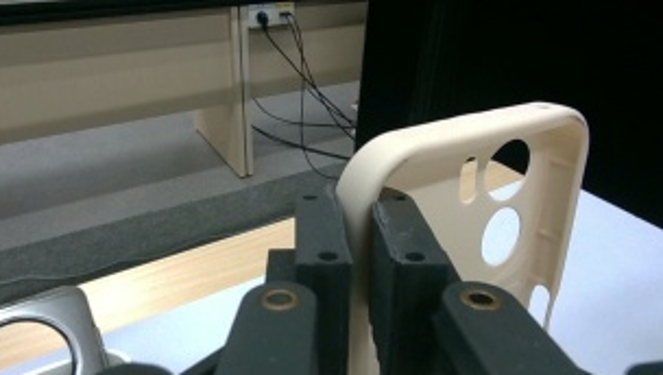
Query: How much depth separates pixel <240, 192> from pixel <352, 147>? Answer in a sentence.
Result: Compared with pixel <240, 192>, pixel <352, 147> is farther from the lens by 346 millimeters.
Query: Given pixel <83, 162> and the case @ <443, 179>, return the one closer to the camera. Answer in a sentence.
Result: Between pixel <83, 162> and the case @ <443, 179>, the one that comes first in depth is the case @ <443, 179>.
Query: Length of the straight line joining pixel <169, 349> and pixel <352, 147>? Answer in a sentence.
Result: A straight line from pixel <169, 349> to pixel <352, 147> would be 1843 millimeters long.
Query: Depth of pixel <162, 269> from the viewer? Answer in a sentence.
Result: Pixel <162, 269> sits 489 millimeters from the camera.
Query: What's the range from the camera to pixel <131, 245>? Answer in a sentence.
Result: From the viewpoint of this photo, pixel <131, 245> is 1542 millimeters away.
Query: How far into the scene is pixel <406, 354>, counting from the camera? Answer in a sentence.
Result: Seen from the camera, pixel <406, 354> lies at a depth of 84 millimeters.
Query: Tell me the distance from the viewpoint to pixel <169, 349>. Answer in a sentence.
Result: The z-distance from the camera to pixel <169, 349> is 374 millimeters.
